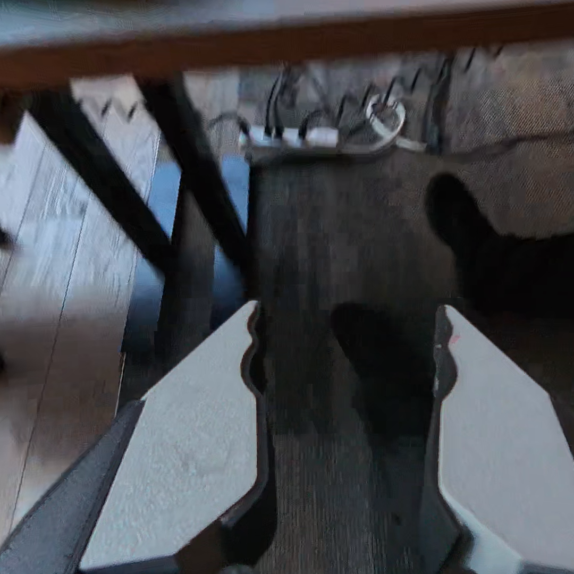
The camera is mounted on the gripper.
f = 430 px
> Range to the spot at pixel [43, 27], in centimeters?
34.8 centimeters
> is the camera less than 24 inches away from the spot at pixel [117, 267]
nope
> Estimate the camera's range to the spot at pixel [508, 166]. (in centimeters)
111.9 centimeters
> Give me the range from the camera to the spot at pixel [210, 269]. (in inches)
43.3 inches
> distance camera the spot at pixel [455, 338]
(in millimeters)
106 millimeters
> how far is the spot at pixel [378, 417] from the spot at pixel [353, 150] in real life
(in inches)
29.1 inches
